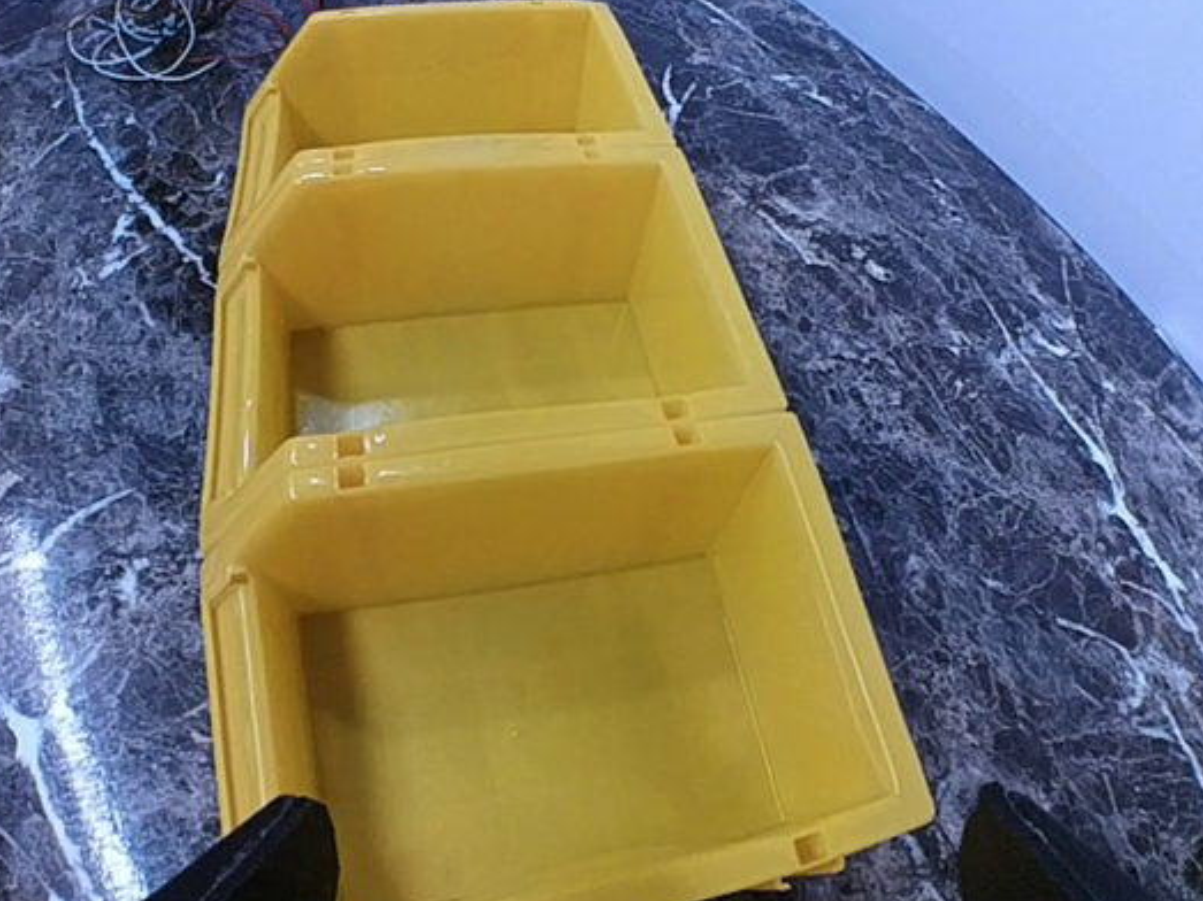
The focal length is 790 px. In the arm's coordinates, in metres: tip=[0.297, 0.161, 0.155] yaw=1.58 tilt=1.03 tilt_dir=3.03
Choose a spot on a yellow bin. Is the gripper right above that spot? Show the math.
Yellow bin: at (566, 672)
Going straight down, the gripper lands at: (552, 877)
Offset right in the picture ≈ 0.003 m
Offset up in the picture ≈ 0.066 m
Picture right, in the arm's axes = (cos(yaw), sin(yaw)) = (cos(1.58), sin(1.58)) = (-0.009, 1.000)
Picture up, in the arm's axes = (-sin(yaw), cos(yaw)) = (-1.000, -0.009)
Move = offset right × picture right + offset up × picture up = 0.003 × (-0.009, 1.000) + 0.066 × (-1.000, -0.009) = (-0.066, 0.002) m
Goal = tip + move = (0.297, 0.161) + (-0.066, 0.002) = (0.231, 0.163) m
Length of the move = √((-0.066)² + 0.002²) = 0.066 m
Lined up (within 0.02 m)? 0.066 ≥ 0.02, so no
